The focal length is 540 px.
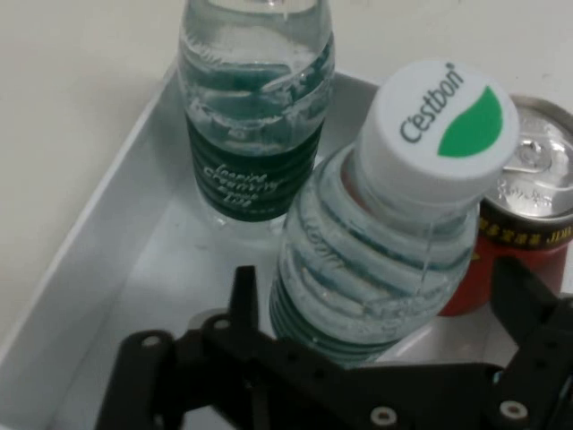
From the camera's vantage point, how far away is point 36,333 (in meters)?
0.210

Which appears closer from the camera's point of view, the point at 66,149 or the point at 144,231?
the point at 144,231

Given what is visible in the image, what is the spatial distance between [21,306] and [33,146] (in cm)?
9.6

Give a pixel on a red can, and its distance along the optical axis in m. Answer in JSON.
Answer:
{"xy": [519, 228], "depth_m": 0.189}

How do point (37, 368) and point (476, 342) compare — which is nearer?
point (37, 368)

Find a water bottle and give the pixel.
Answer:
[376, 260]

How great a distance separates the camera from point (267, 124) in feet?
0.645

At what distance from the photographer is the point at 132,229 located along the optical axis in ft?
0.875

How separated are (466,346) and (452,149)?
196mm

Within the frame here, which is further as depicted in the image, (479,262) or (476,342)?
(476,342)

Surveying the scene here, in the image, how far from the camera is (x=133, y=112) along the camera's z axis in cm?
33.4

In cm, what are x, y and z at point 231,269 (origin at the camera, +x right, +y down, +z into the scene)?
(-3.0, 3.0, 29.1)

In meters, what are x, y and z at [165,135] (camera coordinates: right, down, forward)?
(-0.059, -0.038, 0.263)

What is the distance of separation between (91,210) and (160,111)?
57 millimetres

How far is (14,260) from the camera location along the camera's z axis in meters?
0.289

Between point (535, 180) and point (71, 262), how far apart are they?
178mm

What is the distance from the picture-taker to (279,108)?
0.625 ft

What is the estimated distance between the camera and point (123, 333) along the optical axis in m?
0.274

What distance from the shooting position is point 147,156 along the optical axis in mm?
252

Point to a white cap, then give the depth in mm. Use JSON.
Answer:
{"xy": [443, 130], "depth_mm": 110}
